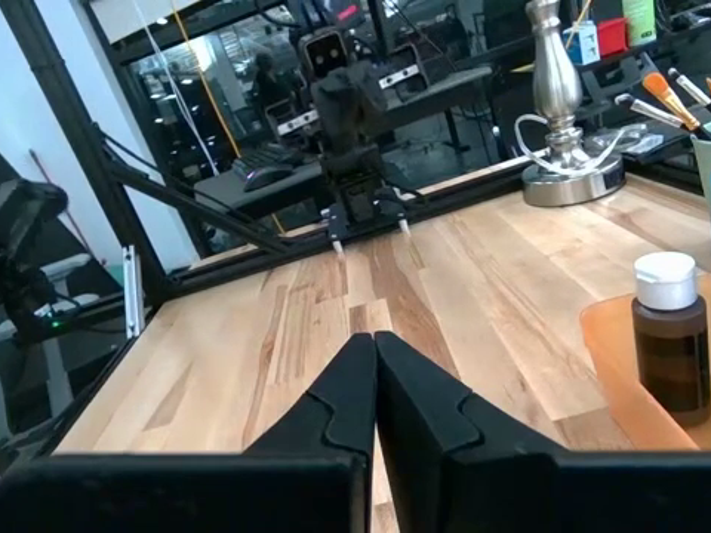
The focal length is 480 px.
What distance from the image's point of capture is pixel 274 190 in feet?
3.584

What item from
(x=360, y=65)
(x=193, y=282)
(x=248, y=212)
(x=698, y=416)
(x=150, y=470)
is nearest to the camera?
(x=150, y=470)

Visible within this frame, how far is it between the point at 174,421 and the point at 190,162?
132.43 inches

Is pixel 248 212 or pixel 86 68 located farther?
pixel 86 68

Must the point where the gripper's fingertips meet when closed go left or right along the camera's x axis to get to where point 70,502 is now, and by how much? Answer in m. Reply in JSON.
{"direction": "left", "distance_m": 0.027}

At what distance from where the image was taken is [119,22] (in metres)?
3.502

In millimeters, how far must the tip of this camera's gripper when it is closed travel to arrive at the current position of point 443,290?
424

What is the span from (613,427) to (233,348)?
1.297 ft

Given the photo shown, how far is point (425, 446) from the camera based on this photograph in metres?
0.066

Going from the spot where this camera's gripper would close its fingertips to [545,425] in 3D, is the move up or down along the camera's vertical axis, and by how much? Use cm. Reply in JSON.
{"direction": "down", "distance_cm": 8.4}

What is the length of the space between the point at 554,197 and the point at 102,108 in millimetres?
3237

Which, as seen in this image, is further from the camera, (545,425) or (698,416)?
(545,425)

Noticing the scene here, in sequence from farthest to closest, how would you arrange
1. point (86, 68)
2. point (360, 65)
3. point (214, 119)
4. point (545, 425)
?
point (214, 119) > point (86, 68) > point (360, 65) > point (545, 425)

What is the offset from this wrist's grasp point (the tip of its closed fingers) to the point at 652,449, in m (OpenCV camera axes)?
(0.145, 0.075, 0.139)

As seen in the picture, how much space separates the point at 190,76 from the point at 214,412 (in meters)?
3.547

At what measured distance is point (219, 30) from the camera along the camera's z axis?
3.501 m

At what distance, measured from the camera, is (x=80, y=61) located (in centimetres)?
299.7

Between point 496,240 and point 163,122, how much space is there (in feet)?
11.152

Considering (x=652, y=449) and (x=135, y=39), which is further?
(x=135, y=39)

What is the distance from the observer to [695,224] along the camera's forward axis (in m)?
0.490

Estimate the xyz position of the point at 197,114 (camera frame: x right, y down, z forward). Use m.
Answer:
(-1.160, -1.115, 3.475)

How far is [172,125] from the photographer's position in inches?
135.64

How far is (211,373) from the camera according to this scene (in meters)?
0.515

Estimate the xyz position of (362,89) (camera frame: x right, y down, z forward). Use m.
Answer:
(0.006, -0.183, 0.498)

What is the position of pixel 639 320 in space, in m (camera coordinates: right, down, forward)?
(0.153, 0.029, 0.266)

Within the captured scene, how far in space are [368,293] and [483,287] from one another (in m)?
0.140

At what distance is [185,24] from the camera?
3590 millimetres
